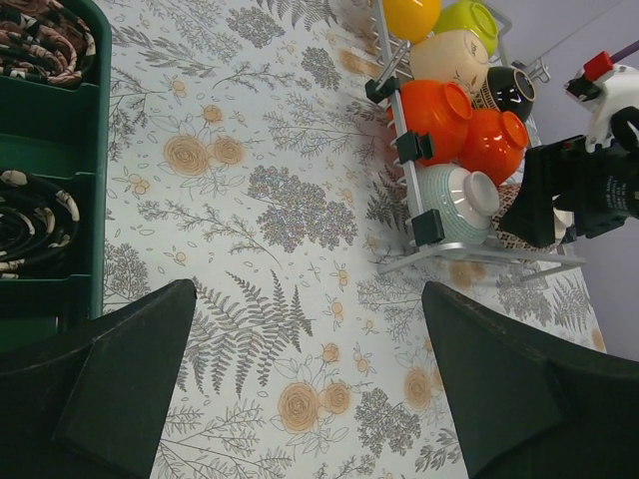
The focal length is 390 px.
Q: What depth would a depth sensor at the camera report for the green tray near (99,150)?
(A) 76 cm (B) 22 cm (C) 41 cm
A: B
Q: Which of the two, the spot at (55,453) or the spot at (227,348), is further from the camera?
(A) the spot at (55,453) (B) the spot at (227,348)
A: B
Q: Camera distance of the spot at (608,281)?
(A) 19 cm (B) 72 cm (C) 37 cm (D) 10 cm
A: B
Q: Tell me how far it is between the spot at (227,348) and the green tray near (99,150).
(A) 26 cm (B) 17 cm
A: B
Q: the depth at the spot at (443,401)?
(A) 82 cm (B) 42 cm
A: B
